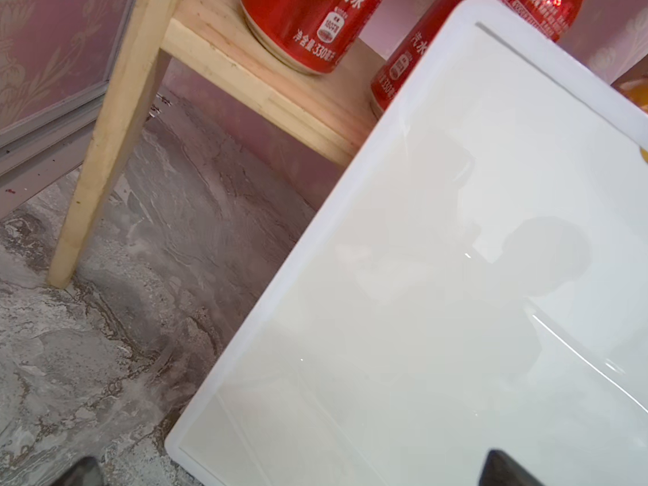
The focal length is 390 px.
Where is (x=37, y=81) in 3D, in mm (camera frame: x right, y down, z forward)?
(-295, -155, 376)

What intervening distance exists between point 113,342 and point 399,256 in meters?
0.23

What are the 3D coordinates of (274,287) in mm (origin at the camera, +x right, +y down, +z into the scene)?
(-27, 23, 204)

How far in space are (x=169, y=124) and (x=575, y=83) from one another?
17.03 inches

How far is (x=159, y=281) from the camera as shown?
337 mm

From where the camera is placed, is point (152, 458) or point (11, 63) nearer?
point (152, 458)

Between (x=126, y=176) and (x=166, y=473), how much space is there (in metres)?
0.26

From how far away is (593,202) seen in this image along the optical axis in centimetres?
17.2

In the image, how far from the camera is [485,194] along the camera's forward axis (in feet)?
0.58

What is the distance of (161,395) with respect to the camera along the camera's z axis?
11.12 inches

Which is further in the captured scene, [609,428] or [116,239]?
[116,239]

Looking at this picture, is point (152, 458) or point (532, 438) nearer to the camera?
point (532, 438)

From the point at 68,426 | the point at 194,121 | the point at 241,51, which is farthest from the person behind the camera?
the point at 194,121

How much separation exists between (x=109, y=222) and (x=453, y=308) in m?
0.30

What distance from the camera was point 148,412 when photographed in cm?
26.9

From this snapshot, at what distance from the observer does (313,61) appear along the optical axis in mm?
205

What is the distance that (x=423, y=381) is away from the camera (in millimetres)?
210

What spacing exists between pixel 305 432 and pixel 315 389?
1.26 inches

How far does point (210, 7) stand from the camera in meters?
0.19

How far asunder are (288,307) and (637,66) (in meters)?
0.41

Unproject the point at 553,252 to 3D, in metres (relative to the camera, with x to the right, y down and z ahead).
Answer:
(0.101, 0.004, 0.181)

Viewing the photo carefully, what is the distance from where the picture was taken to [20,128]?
15.04 inches

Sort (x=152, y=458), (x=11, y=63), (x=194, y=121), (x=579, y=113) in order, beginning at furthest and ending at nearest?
(x=194, y=121) > (x=11, y=63) > (x=152, y=458) > (x=579, y=113)
